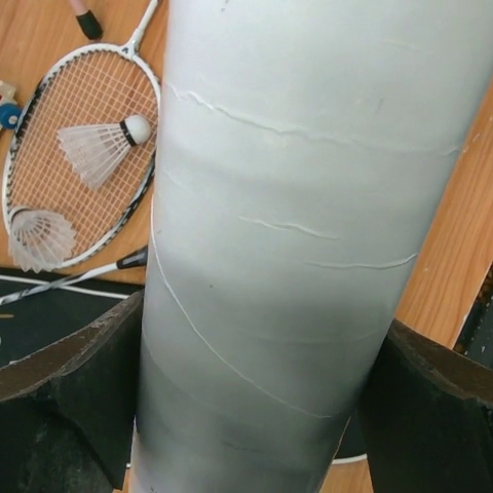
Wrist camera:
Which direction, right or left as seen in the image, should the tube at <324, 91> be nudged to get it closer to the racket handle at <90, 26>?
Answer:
left
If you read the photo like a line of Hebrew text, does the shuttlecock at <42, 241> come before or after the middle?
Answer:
after
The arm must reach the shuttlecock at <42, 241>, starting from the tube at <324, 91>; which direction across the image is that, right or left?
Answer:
left
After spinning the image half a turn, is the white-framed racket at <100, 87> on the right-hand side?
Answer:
yes
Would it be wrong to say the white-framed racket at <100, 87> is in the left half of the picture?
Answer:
no
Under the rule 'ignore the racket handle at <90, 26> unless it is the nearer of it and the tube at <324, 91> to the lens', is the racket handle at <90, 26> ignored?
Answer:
yes
